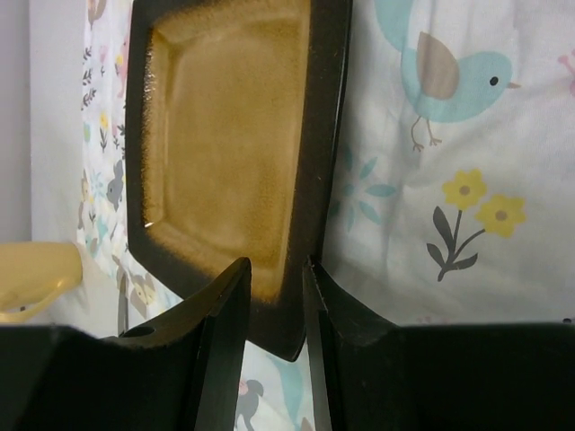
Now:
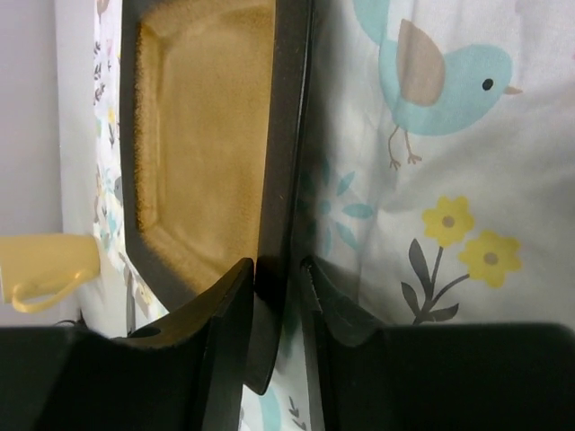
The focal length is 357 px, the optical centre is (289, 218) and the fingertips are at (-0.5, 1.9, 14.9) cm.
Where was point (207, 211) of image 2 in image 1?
[224, 203]
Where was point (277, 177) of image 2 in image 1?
[313, 162]
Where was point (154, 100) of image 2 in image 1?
[163, 102]
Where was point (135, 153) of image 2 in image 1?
[142, 152]
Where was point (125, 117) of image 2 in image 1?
[132, 118]
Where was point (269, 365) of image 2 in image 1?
[302, 333]
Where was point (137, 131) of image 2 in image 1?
[145, 131]
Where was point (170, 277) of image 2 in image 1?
[184, 268]
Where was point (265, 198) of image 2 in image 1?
[299, 183]
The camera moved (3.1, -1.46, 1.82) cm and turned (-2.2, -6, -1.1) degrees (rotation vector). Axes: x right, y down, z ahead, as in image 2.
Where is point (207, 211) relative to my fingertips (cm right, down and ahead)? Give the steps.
In image 1: (224, 203)
Lens distortion: small
Corrected for the turn = (224, 203) rotated by (2.2, 6, 1.1) degrees = (262, 189)
Shift in x = 262 - 207 = 55 px
Pixels from centre = 262 - 289 = -27 px
Depth = (focal length * move right - pixels from centre * move ahead) / shift = (357 * 3.1 - (-27) * 1.82) / 55 = (1106.7 - (-49.14)) / 55 = 1155.84 / 55 = 21.0 cm
Right of the camera = (x - centre x) * depth / focal length = (207 - 289) * 21.0 / 357 = -4.8 cm
Down from the camera = (y - centre y) * depth / focal length = (211 - 218) * 21.0 / 357 = -0.4 cm
Offset = (right, down, depth) - fingertips = (-4.8, -0.4, 21.0) - (-0.5, 1.9, 14.9) = (-4.3, -2.3, 6.1) cm
Between the fingers? no
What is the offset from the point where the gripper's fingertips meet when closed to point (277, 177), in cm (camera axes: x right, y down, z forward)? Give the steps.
In image 1: (313, 162)
Lens distortion: small
Corrected for the turn = (313, 162) rotated by (2.2, 6, 1.1) degrees = (352, 148)
Shift in x = 352 - 277 = 75 px
Pixels from centre = 352 - 289 = 63 px
Depth = (focal length * move right - pixels from centre * move ahead) / shift = (357 * 3.1 - 63 * 1.82) / 75 = (1106.7 - 114.66) / 75 = 992.04 / 75 = 13.2 cm
Right of the camera = (x - centre x) * depth / focal length = (277 - 289) * 13.2 / 357 = -0.4 cm
Down from the camera = (y - centre y) * depth / focal length = (177 - 218) * 13.2 / 357 = -1.5 cm
Offset = (right, down, depth) - fingertips = (-0.4, -1.5, 13.2) - (-0.5, 1.9, 14.9) = (0.1, -3.4, -1.7) cm
Between the fingers? no
